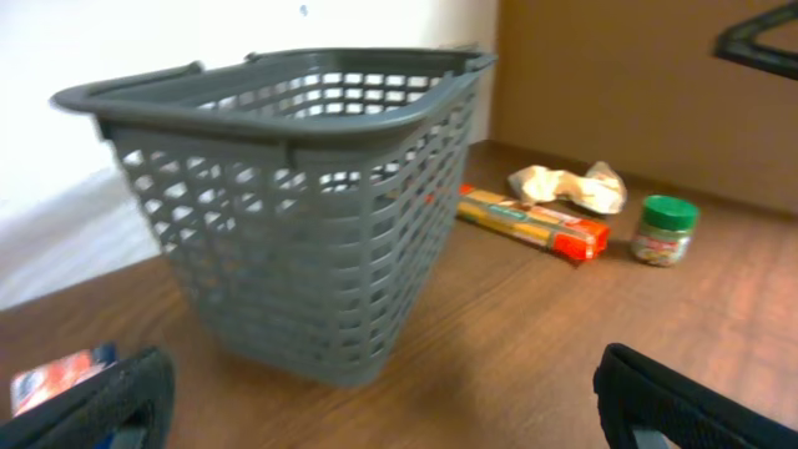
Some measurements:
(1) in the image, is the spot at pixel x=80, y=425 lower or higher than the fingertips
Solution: Lower.
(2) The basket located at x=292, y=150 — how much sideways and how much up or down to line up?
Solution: 6.5 cm left, 0.5 cm up.
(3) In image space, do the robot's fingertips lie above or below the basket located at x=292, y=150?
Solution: Below.
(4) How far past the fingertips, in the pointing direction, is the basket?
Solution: About 17.1 cm.
